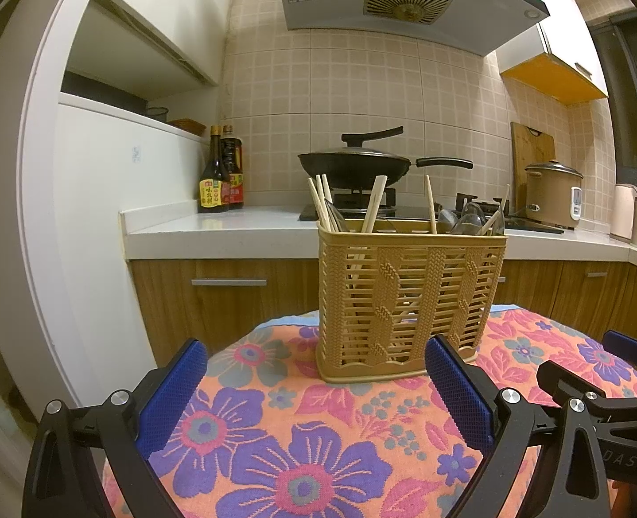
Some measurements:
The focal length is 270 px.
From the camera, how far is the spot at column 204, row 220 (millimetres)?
About 578 millimetres
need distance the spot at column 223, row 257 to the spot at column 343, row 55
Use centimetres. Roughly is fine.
About 94 centimetres
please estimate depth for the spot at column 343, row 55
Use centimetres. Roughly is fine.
About 86 centimetres
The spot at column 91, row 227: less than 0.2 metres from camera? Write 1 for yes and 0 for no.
0
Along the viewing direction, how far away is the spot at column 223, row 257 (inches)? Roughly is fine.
About 18 inches
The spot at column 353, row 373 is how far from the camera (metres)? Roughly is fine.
About 0.24 metres
